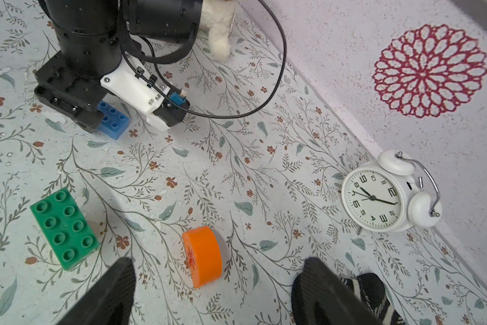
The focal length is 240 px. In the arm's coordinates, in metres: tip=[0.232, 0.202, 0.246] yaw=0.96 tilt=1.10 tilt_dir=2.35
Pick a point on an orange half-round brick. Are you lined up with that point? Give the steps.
Orange half-round brick: at (202, 256)
Spot straight below the gripper: (152, 297)
Offset right in the image ≈ 0.049 m
Offset up in the image ≈ 0.039 m
Image right, in the arm's axes = (cos(yaw), sin(yaw)) = (cos(0.96), sin(0.96)) = (0.574, 0.819)
Image up, in the arm's axes = (-sin(yaw), cos(yaw)) = (-0.819, 0.574)
Move = offset right × image right + offset up × image up = 0.049 × (0.574, 0.819) + 0.039 × (-0.819, 0.574) = (-0.004, 0.063) m
New position = tip + move = (0.232, 0.202) + (-0.004, 0.063) = (0.228, 0.265) m
Distance to move = √((-0.004)² + 0.063²) = 0.063 m
Lined up (within 0.02 m)? 0.063 ≥ 0.02, so no
